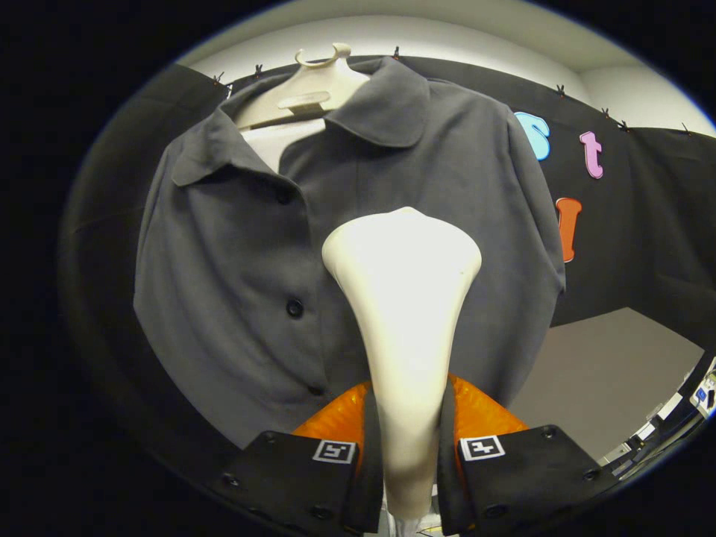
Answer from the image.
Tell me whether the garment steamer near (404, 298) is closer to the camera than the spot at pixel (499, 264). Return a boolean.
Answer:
true
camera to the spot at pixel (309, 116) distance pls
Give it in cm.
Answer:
about 19.0 cm
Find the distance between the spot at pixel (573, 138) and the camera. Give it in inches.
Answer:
about 21.9 in
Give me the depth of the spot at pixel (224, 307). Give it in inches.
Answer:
about 7.9 in
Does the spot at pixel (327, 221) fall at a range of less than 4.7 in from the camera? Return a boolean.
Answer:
false
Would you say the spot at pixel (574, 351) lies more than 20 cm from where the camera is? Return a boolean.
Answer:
true
